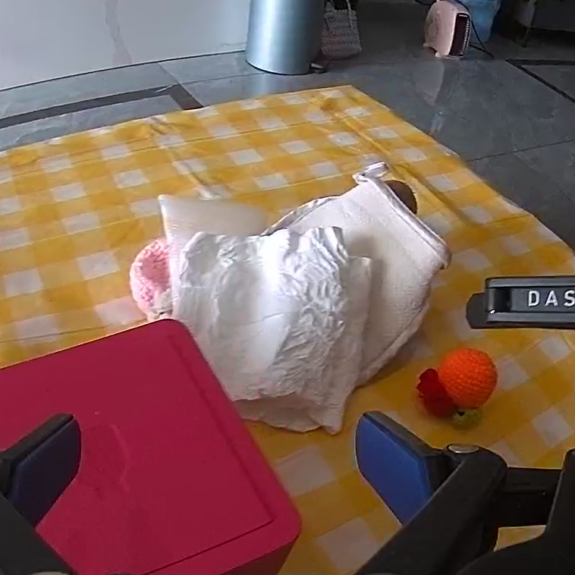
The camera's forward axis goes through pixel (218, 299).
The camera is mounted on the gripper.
Give the red lid's coordinates in the camera frame, in centimeters, with axes x right, y down, z forward.
-1.5, 7.3, 19.4
How many centimeters is the pink sponge from the camera along each axis? The axes are x right, y down, z forward; give signed x, y, z.
-4.8, -1.1, 40.1
